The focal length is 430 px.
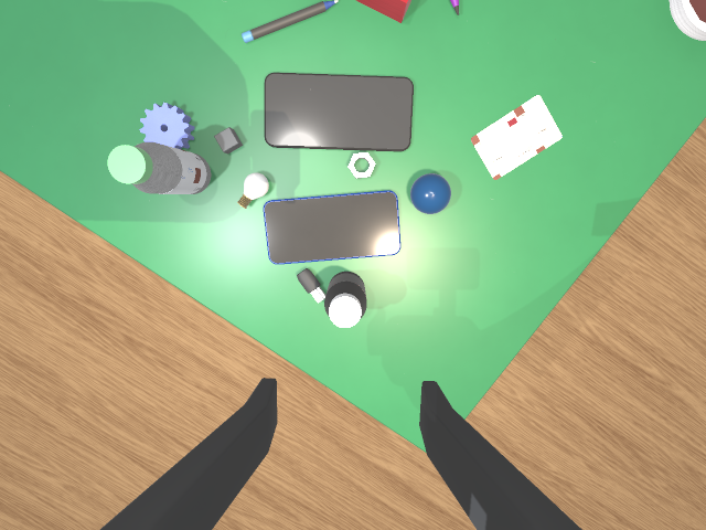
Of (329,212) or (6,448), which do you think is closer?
(329,212)

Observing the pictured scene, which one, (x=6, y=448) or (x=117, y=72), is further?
(x=6, y=448)

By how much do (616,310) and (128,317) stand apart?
5.225 feet

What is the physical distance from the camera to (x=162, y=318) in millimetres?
1419

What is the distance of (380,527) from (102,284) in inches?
49.63

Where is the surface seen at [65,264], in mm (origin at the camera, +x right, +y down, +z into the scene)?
(-921, -2, 1391)

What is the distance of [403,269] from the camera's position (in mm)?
495

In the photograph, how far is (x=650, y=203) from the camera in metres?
1.36

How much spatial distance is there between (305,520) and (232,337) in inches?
27.95

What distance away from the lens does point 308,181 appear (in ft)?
1.57

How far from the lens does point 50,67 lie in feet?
1.51

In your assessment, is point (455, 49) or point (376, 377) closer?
point (455, 49)

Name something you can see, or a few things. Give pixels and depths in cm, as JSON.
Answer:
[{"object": "bottle", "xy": [345, 299], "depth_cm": 39.7}, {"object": "bulb", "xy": [254, 188], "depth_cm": 45.5}, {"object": "nut", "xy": [367, 159], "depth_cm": 46.3}, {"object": "ball", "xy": [430, 193], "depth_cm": 44.0}, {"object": "phone", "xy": [332, 228], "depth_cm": 47.9}, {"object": "plug", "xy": [311, 284], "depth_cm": 48.3}]

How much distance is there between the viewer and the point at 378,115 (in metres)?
0.46

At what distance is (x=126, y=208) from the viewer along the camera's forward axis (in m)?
0.48

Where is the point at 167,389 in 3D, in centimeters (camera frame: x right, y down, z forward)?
(-62.4, 41.7, 145.6)

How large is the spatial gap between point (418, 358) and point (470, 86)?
308 millimetres

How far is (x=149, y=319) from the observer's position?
1.42 m
